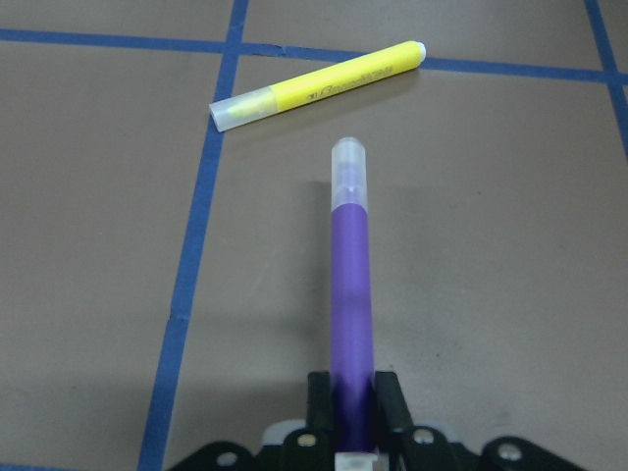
Say which is more distant from the camera: pixel column 507, row 359 or pixel column 535, row 136.
pixel column 535, row 136
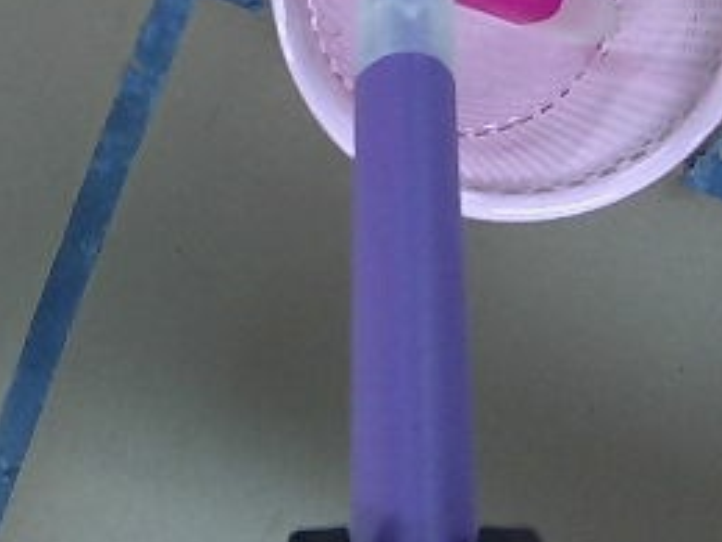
Say which is more distant from the camera: pixel column 292, row 396 or pixel column 412, row 154.
pixel column 292, row 396
